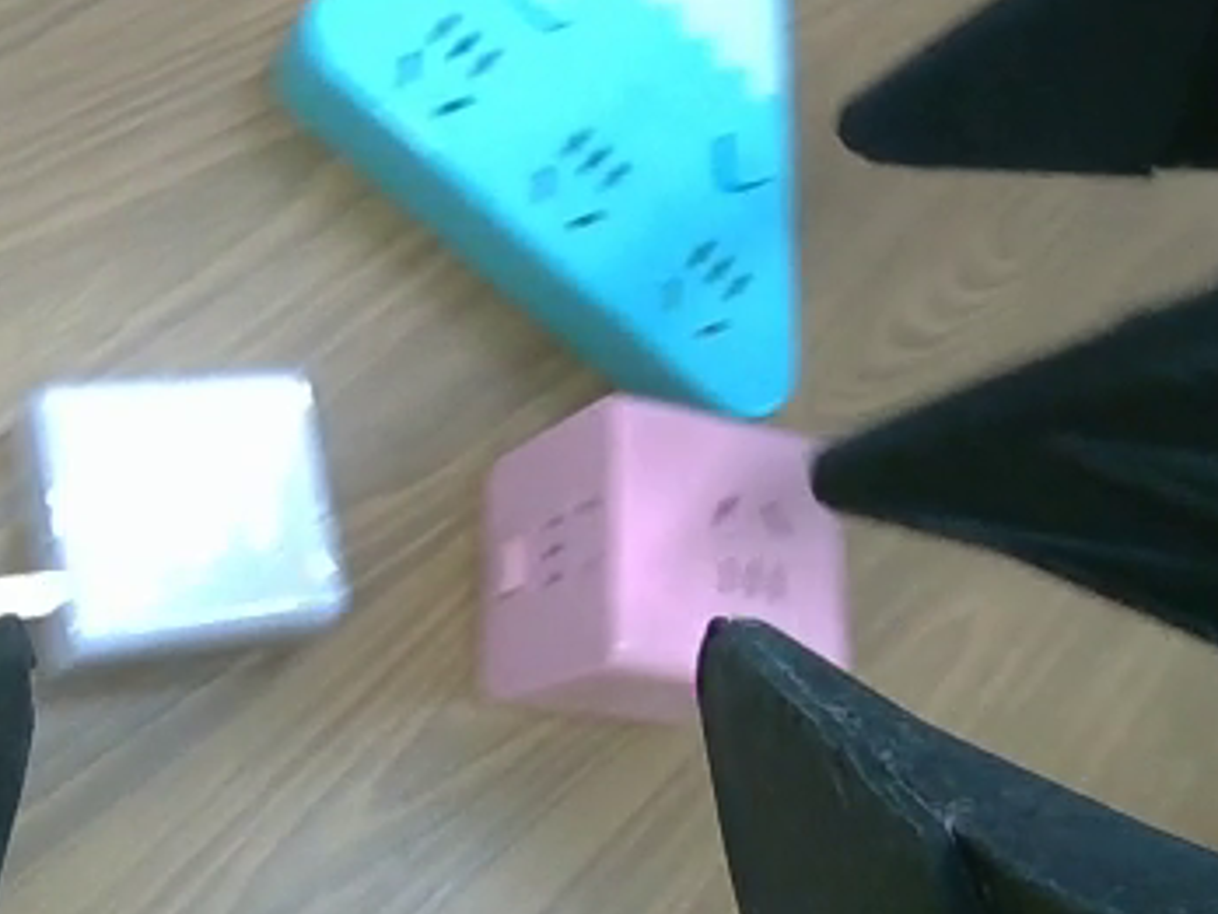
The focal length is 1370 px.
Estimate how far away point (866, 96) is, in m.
0.259
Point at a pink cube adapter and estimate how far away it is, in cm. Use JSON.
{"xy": [645, 523], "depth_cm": 28.1}
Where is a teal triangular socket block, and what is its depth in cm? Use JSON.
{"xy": [568, 103], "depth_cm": 33.3}
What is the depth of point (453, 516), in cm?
33.1
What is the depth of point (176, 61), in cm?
33.0
